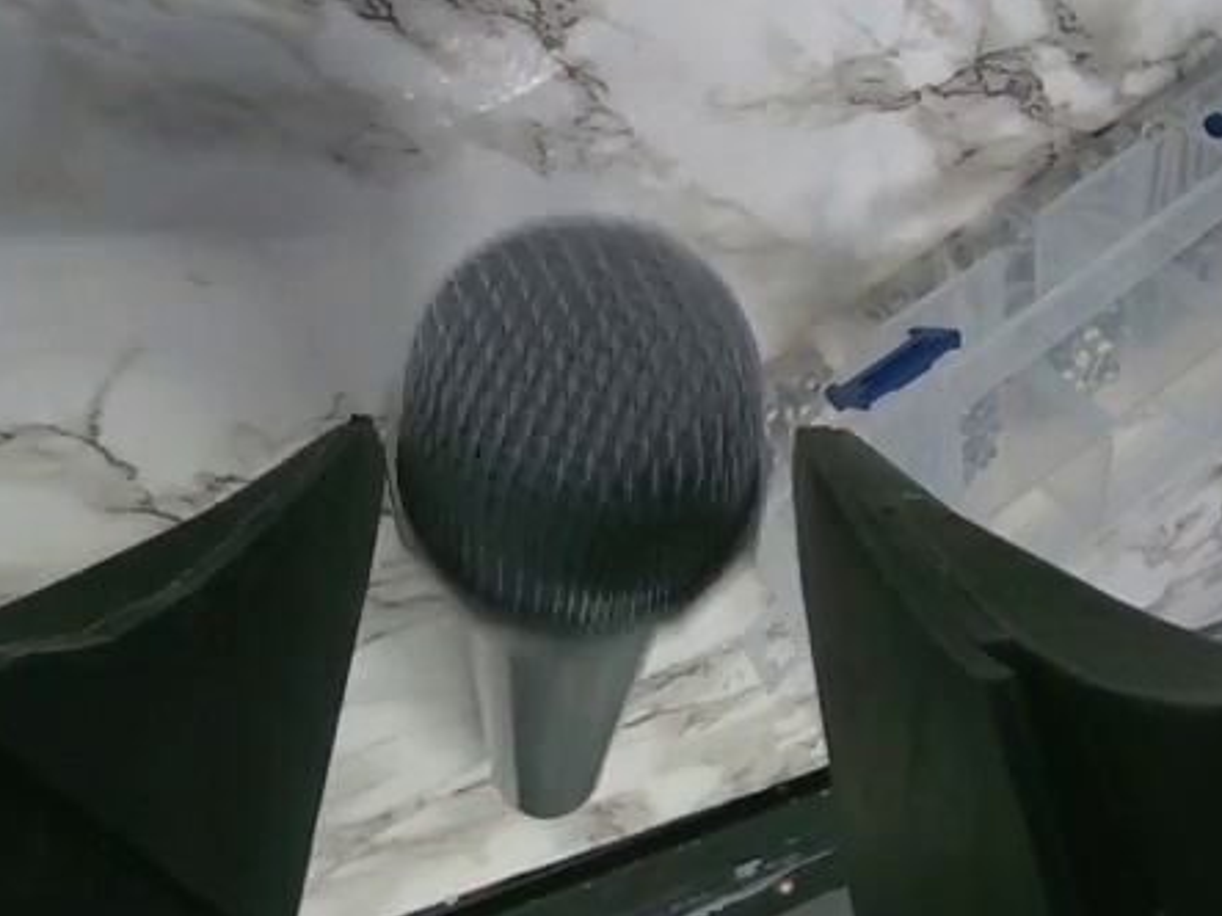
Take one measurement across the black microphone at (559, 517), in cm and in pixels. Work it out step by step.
True size ≈ 4.5 cm
Endpoints: (401, 517), (757, 517)
Size in the image = 757 - 401 = 356 px
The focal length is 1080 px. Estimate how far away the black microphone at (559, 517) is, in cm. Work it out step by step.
Depth = focal length × true size / size in the image = 1080 × 4.5 / 356 = 13.7 cm
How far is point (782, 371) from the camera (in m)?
0.266
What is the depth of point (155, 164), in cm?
15.4
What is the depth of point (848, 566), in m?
0.116
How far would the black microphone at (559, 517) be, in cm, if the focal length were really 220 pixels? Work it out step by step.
Depth = focal length × true size / size in the image = 220 × 4.5 / 356 = 2.8 cm
